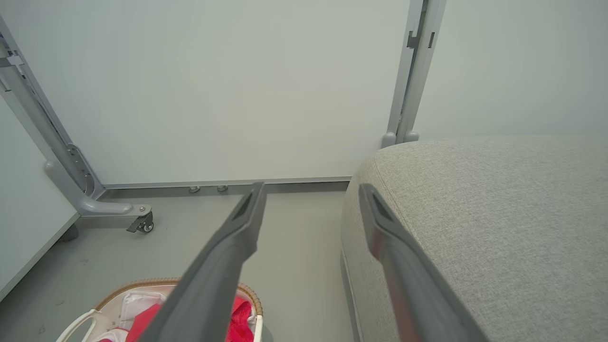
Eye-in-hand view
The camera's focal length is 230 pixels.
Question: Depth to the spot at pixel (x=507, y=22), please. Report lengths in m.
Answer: 0.535 metres

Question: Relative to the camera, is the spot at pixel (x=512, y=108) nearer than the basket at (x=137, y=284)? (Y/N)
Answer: N

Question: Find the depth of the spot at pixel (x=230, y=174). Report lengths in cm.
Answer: 77.1 centimetres

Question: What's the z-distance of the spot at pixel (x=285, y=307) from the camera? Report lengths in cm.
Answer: 51.6 centimetres

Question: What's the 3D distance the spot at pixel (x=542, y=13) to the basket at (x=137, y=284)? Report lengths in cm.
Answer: 106.1 centimetres

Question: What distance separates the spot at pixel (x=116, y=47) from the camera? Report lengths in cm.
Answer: 54.4 centimetres

